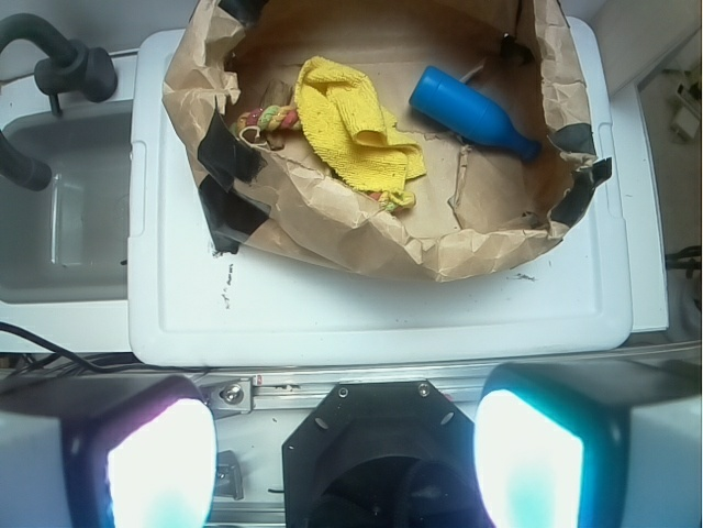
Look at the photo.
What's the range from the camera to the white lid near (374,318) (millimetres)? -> 286 millimetres.
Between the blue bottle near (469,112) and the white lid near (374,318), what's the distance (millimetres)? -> 171 millimetres.
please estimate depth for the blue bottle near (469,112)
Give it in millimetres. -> 263 millimetres.
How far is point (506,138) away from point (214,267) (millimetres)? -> 249 millimetres.
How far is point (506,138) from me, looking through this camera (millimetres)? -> 268 millimetres.
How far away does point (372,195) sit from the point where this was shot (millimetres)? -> 272 millimetres.
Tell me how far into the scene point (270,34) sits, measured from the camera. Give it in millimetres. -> 283 millimetres.
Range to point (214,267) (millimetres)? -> 293 millimetres.
